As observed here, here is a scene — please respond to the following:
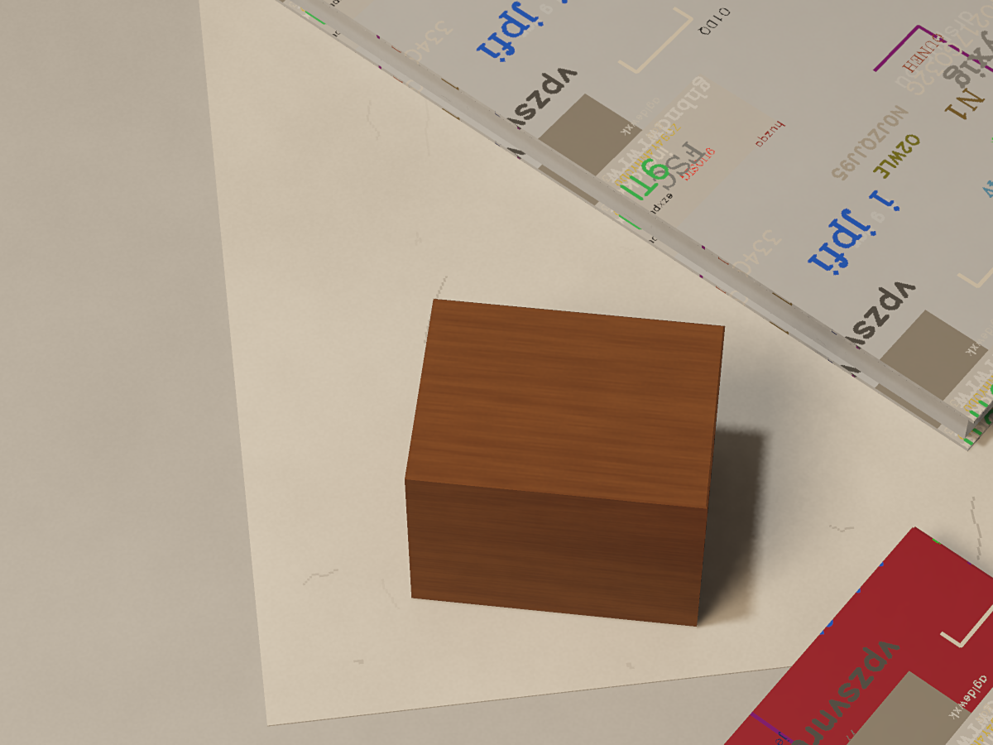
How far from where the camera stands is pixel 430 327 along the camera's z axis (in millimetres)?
617

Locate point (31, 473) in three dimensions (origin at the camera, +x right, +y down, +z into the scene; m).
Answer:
(-0.095, 0.021, 0.654)

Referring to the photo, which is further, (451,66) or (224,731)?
(451,66)

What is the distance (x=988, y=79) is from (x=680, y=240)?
0.078 meters

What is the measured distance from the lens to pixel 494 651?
0.629 meters

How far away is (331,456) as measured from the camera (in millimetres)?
655

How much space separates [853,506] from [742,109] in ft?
0.314

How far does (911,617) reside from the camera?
0.618m

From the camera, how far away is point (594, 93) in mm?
693

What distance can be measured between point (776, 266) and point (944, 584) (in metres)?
0.083

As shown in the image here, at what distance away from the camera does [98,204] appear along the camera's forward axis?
692 mm

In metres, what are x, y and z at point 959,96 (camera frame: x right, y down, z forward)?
(0.100, -0.060, 0.692)

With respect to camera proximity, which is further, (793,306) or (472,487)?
(793,306)

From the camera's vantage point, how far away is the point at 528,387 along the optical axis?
2.000ft

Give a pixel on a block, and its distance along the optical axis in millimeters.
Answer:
[563,461], 600 millimeters

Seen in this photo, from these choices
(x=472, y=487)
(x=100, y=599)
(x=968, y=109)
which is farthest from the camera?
(x=968, y=109)

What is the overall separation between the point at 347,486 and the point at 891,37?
160 mm

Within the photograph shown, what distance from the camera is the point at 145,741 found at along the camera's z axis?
0.619 m
